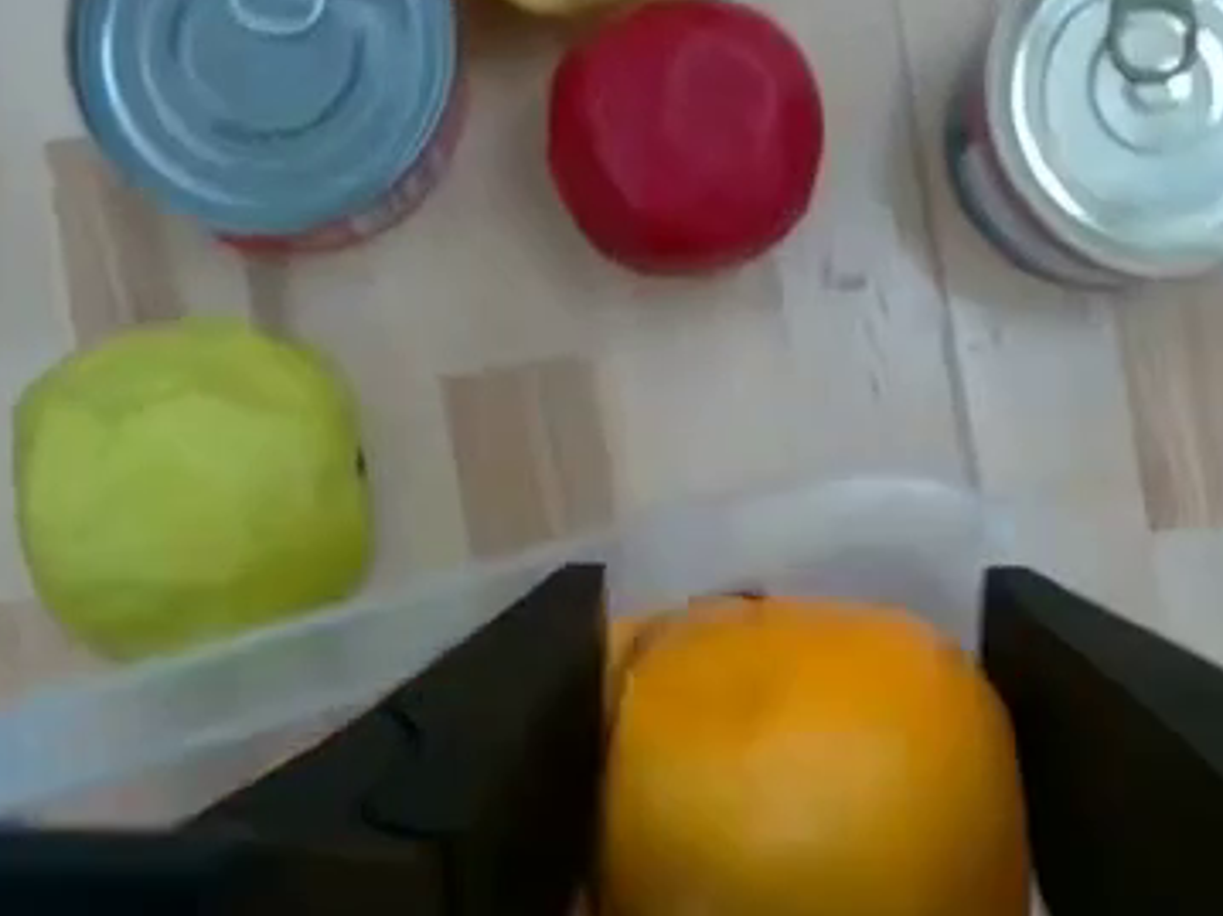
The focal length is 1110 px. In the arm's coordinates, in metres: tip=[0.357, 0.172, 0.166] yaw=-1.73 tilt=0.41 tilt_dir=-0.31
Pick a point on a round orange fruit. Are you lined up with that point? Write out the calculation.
Round orange fruit: pixel (805, 805)
Where the gripper would land: (796, 610)
Gap right in the image ≈ -0.004 m
Gap up in the image ≈ -0.012 m
Image right, in the arm's axes = (cos(yaw), sin(yaw)) = (cos(-1.73), sin(-1.73)) = (-0.159, -0.987)
Image up, in the arm's axes = (-sin(yaw), cos(yaw)) = (0.987, -0.159)
Move = gap right × image right + gap up × image up = -0.004 × (-0.159, -0.987) + (-0.012) × (0.987, -0.159) = (-0.011, 0.006) m
Target = tip + move = (0.357, 0.172) + (-0.011, 0.006) = (0.346, 0.178) m
Length of the move = √((-0.011)² + 0.006²) = 0.013 m
Lined up (within 0.02 m)? 0.013 < 0.02, so yes
